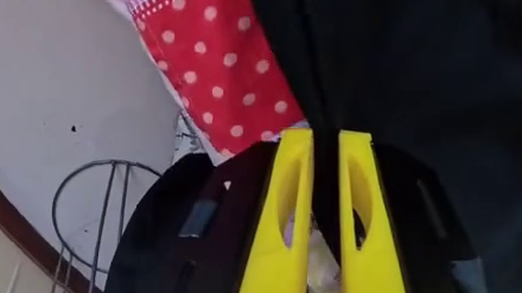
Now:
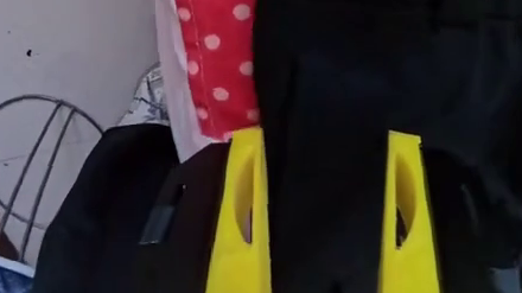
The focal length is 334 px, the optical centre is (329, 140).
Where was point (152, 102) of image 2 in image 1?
[191, 133]
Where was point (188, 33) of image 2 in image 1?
[172, 78]
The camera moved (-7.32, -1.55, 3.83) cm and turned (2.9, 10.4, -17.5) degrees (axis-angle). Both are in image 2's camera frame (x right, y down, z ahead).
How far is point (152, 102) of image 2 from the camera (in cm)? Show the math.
Match in image 1: (191, 133)
Lens distortion: too large to triangulate
Depth ≈ 97.5 cm
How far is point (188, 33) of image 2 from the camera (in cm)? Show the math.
Match in image 1: (172, 78)
Lens distortion: too large to triangulate
Depth ≈ 22.6 cm
